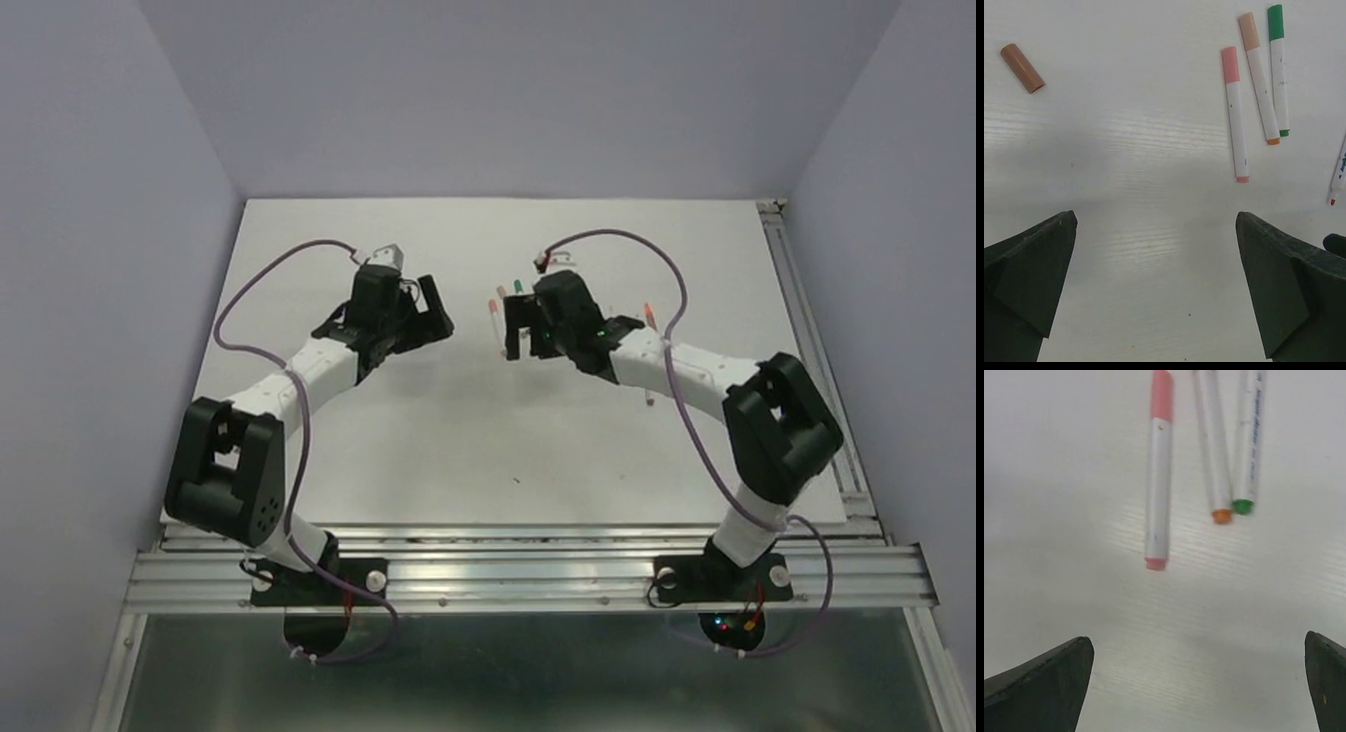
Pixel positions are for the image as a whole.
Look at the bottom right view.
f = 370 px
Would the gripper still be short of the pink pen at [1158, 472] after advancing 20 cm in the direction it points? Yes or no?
no
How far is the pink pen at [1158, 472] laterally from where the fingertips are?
Probably 0.026 m left.
